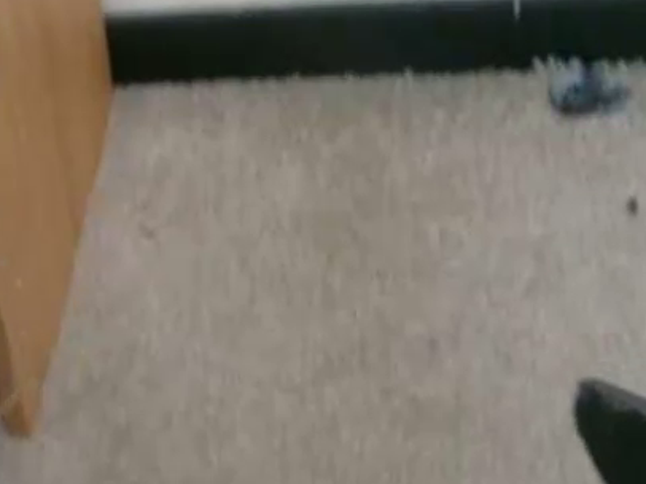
estimated depth of point (409, 293) (m) = 0.564
point (202, 347) or point (474, 77) nearer camera = point (202, 347)
point (409, 293) to point (474, 77) straight line (m) = 0.239
point (371, 277) camera range (m) = 0.574
